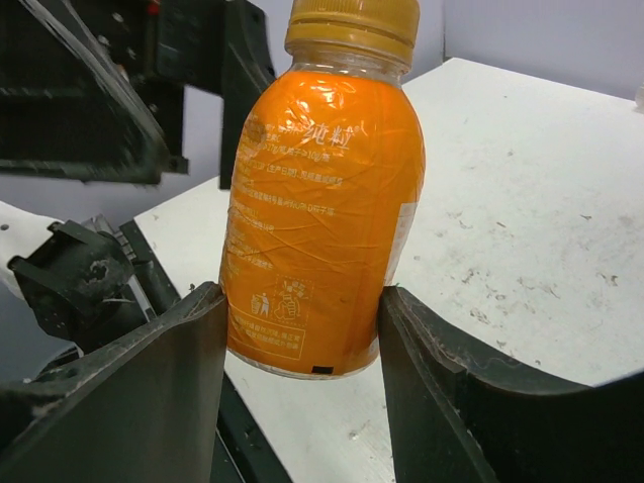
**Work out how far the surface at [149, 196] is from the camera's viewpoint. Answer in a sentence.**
The image puts the surface at [149, 196] at a depth of 70.7 cm.

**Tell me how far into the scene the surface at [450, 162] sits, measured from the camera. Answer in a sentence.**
The z-distance from the camera to the surface at [450, 162] is 62.8 cm.

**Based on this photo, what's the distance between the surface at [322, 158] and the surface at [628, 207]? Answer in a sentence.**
Between the surface at [322, 158] and the surface at [628, 207], the distance is 51.7 cm.

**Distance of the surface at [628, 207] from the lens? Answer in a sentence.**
The distance from the camera to the surface at [628, 207] is 50.0 cm.

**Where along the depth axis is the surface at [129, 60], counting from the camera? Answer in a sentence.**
The distance between the lens and the surface at [129, 60] is 20.0 cm.

